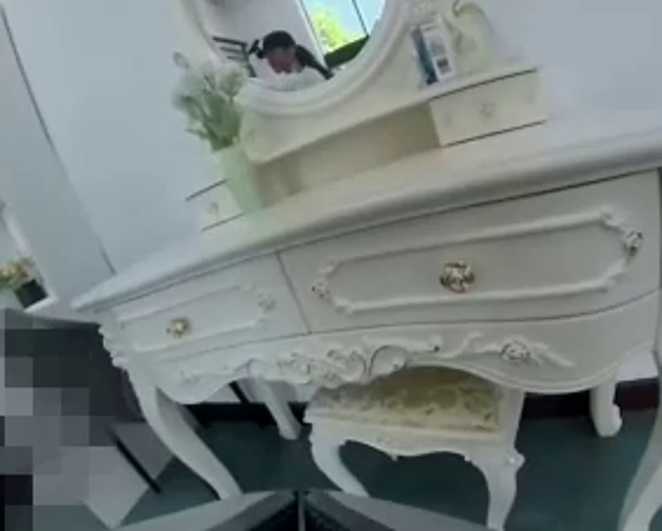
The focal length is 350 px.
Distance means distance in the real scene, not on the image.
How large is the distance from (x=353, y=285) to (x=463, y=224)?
5.64 inches

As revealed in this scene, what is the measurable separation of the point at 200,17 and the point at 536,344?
3.034 ft

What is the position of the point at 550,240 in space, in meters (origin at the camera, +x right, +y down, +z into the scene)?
(0.198, -0.026, 0.296)

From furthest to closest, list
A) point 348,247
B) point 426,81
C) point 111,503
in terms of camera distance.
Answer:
point 111,503
point 426,81
point 348,247

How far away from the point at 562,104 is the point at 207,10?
30.41 inches

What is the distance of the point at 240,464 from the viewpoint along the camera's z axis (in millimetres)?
1083

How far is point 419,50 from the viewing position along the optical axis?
557 mm

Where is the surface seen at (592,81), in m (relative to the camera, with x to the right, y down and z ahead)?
(0.475, -0.348, 0.542)

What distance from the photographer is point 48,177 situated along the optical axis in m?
1.005

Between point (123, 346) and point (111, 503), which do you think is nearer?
point (123, 346)

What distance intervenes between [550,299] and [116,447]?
1.314 meters

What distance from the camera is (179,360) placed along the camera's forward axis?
565 millimetres

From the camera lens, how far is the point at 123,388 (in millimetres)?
723

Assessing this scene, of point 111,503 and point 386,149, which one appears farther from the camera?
point 111,503

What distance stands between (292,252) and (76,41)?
106.4 centimetres

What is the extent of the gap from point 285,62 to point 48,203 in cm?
91.9

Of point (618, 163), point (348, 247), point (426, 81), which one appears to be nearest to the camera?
point (618, 163)

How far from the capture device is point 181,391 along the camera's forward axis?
1.941 feet

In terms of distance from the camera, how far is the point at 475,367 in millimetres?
380

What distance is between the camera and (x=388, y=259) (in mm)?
373

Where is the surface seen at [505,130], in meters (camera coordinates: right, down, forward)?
(0.277, -0.219, 0.528)

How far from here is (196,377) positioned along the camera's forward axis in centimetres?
56.5
